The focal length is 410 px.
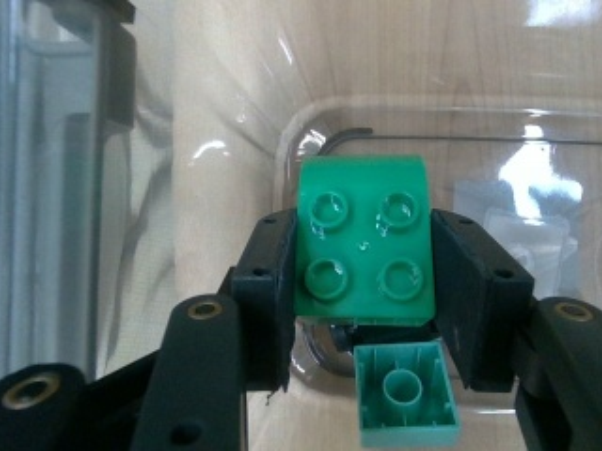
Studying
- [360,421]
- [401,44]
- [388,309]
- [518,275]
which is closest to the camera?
[518,275]

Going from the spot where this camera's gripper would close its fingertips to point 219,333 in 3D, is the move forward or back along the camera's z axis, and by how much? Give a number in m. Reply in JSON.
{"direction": "back", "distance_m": 0.047}

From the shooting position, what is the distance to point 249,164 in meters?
0.177

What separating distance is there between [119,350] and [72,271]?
134mm

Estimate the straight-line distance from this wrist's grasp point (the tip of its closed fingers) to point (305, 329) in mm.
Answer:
76

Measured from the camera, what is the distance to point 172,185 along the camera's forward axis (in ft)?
0.596

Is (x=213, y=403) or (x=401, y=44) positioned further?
(x=401, y=44)

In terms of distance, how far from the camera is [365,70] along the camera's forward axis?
171 millimetres

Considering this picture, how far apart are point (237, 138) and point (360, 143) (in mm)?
52

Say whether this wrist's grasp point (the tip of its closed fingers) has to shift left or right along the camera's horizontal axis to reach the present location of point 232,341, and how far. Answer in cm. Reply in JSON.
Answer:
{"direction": "left", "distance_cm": 2.5}

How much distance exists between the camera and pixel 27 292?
0.066 m

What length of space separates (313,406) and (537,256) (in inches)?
4.45

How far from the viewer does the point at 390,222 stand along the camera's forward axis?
100 mm

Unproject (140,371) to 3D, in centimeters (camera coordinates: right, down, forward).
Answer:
(-2.6, 2.3, 6.7)

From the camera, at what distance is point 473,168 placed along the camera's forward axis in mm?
165

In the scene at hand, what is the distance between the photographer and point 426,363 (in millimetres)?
140

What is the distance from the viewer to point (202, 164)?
0.180 metres

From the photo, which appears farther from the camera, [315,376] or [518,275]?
[315,376]

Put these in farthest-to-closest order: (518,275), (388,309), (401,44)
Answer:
(401,44) > (388,309) > (518,275)

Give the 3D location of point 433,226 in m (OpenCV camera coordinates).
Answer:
(0.033, 0.000, 0.100)

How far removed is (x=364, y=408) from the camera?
13.0 cm

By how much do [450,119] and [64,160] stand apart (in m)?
0.145

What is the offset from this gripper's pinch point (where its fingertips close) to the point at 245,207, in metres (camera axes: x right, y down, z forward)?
(-0.039, -0.014, 0.066)

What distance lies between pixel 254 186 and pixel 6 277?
11.7 cm

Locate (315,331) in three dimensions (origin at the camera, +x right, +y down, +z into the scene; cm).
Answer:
(0.6, 4.6, 17.5)

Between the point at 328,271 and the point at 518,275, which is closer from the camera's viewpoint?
the point at 518,275

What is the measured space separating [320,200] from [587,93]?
133 millimetres
